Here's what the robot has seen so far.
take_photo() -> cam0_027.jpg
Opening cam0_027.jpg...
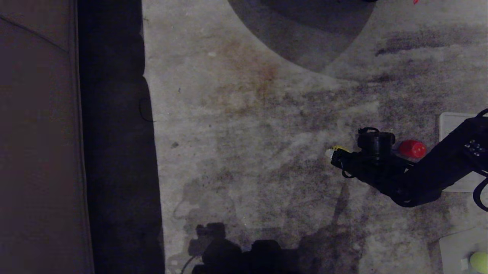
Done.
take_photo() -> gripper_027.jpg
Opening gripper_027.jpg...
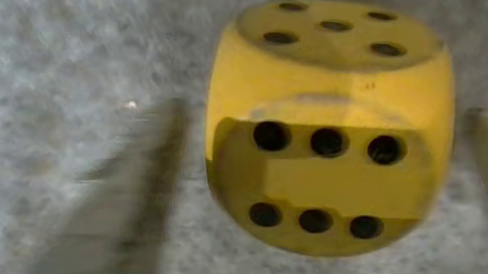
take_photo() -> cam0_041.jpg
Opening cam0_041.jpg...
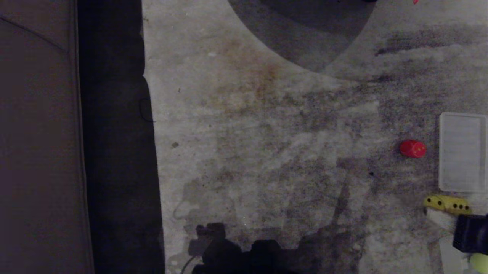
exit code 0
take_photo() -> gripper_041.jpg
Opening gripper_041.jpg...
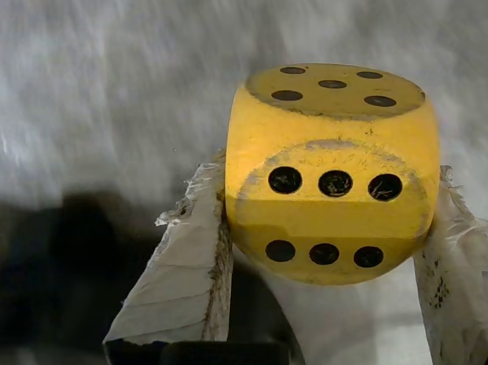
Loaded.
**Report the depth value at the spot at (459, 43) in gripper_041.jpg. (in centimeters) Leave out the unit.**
34.8

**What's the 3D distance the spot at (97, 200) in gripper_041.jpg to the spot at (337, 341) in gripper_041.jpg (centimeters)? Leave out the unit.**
44.9

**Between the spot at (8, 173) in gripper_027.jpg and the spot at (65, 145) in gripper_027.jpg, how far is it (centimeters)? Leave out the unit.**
3.2

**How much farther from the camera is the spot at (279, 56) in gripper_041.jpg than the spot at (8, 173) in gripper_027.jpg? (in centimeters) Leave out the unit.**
20.1

